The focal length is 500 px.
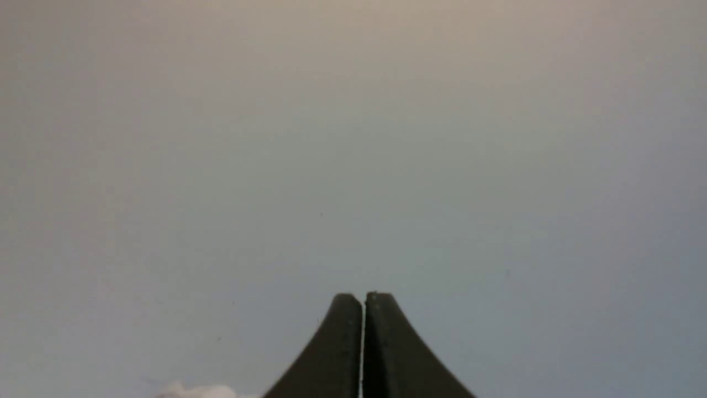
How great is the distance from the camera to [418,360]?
85 millimetres

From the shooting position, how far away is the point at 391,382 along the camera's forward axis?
7.9 cm
